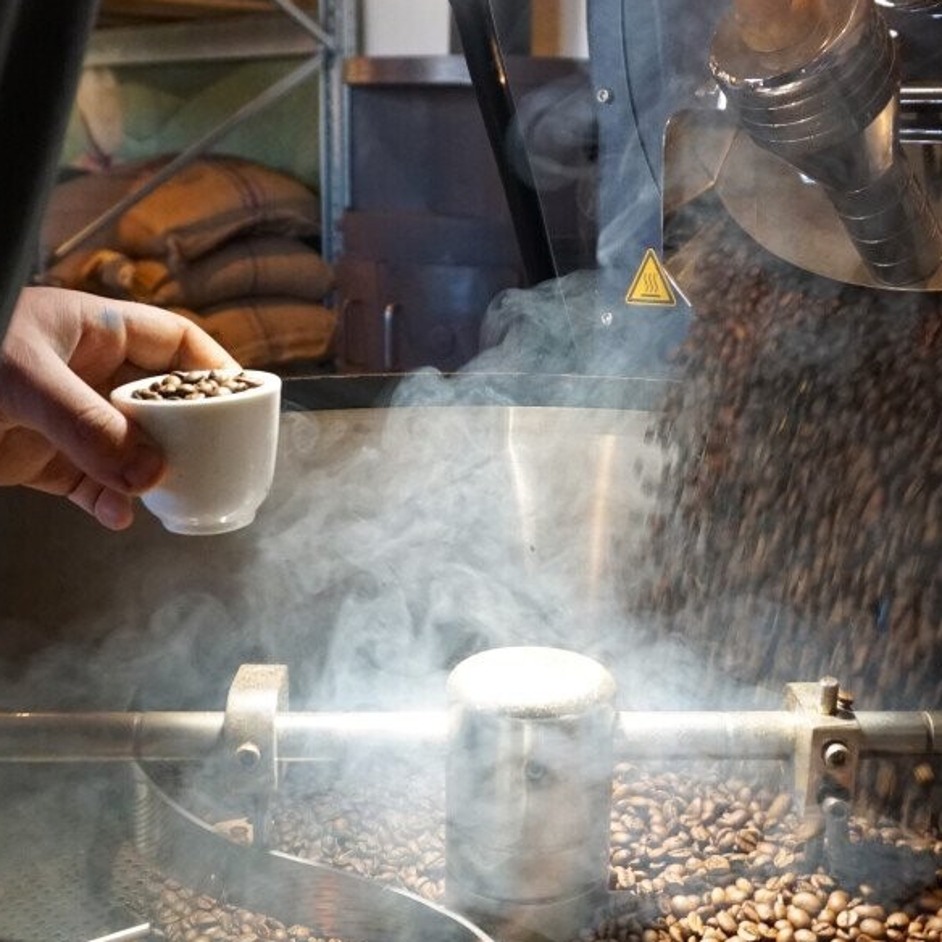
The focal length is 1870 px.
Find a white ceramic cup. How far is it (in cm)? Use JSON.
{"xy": [210, 452], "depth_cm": 83.1}
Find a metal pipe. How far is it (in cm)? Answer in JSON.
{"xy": [633, 731], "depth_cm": 87.4}
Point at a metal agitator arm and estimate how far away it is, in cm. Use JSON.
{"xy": [797, 739], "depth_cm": 88.6}
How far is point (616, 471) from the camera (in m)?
1.187
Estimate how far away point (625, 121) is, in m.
1.139
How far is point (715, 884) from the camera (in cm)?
94.7
